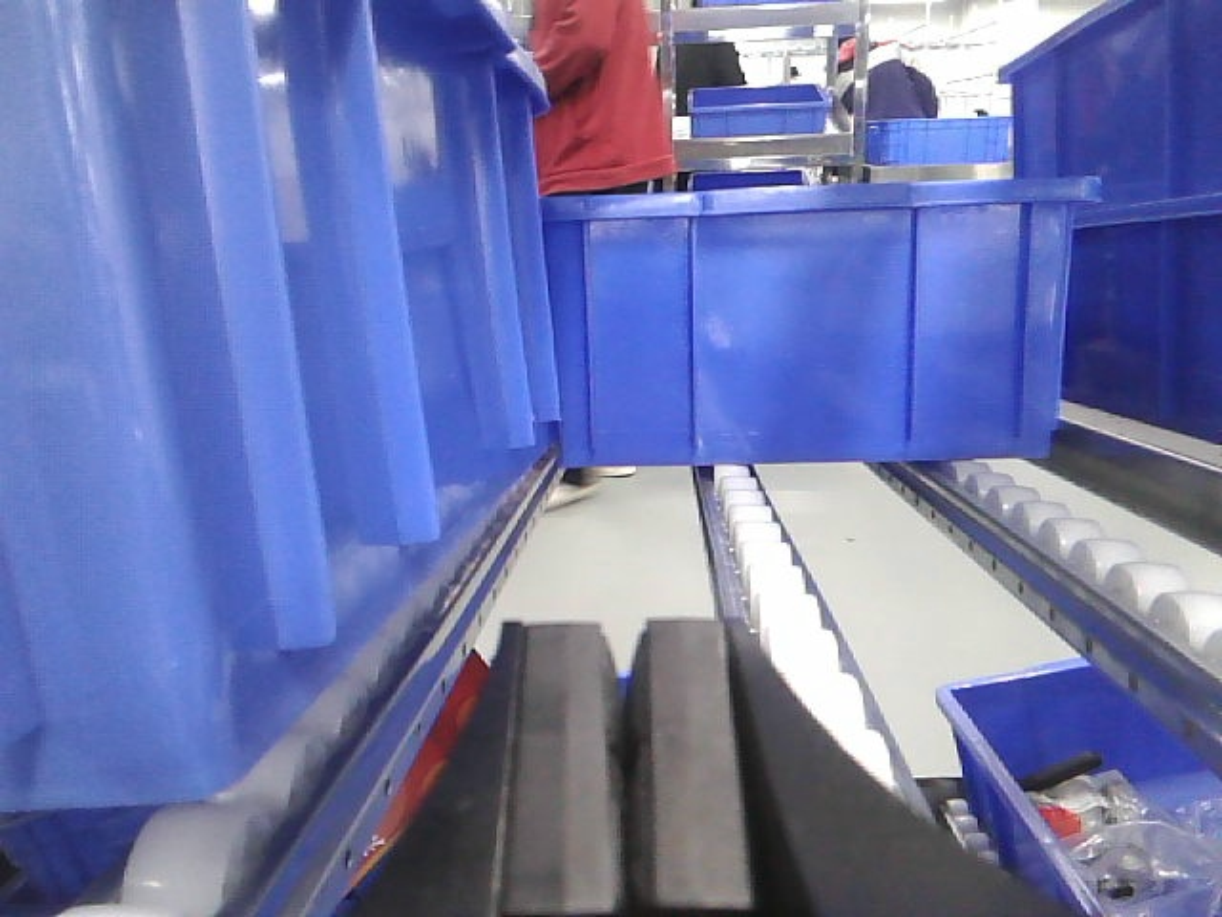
In reality, the blue bin at (846, 323) is 16.5 cm wide.
Seen from the camera, the blue bin at (846, 323) lies at a depth of 60.9 cm.
